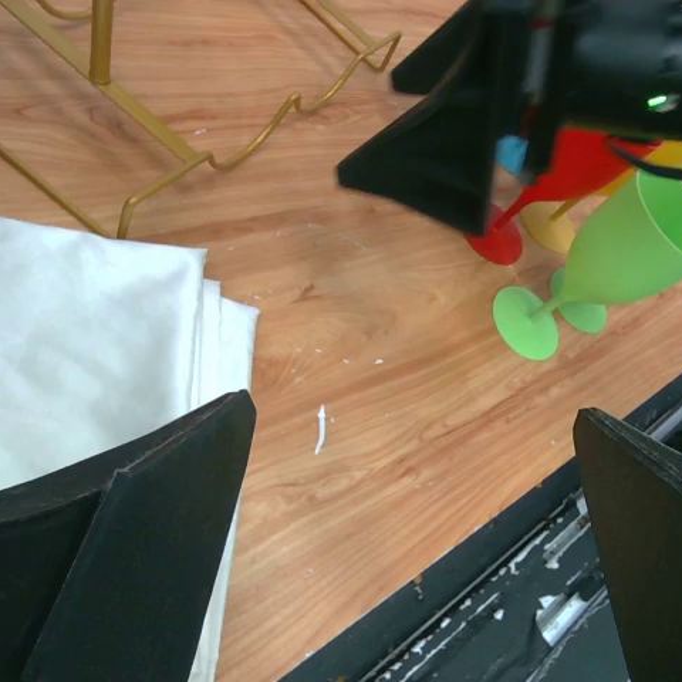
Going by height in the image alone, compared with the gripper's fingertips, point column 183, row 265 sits higher.
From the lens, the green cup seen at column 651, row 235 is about 0.36 m away.
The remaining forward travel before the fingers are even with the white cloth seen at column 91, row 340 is 0.11 m.
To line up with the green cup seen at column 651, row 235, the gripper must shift right.
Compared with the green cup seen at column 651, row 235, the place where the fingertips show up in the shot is lower.
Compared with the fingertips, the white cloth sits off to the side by 0.18 m left.
